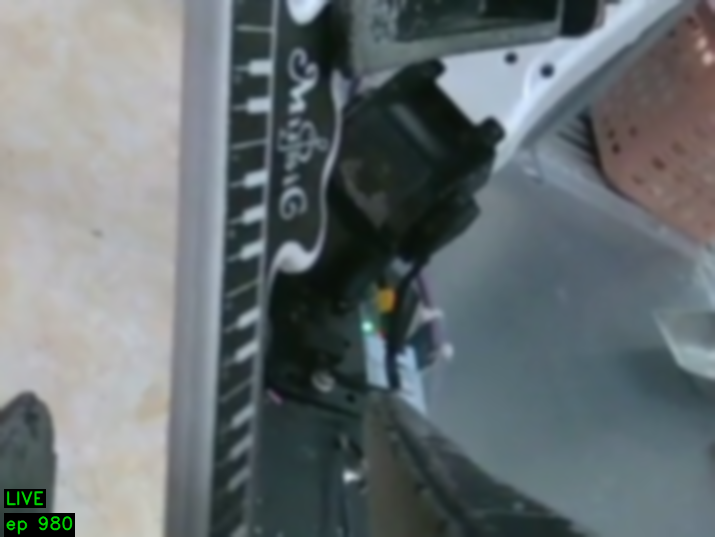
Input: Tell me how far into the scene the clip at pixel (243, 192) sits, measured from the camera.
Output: 130 mm
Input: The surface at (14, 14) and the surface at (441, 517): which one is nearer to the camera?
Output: the surface at (441, 517)
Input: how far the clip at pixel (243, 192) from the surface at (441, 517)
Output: 53 mm
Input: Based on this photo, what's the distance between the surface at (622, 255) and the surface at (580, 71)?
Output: 444 mm
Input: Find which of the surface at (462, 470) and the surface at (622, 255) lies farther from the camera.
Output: the surface at (622, 255)
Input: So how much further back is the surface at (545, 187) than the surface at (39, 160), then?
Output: 386 mm
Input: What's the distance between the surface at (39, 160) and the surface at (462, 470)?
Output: 470 mm
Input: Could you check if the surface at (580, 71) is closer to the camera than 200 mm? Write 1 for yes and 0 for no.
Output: 0
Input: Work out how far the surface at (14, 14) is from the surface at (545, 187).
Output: 507 mm
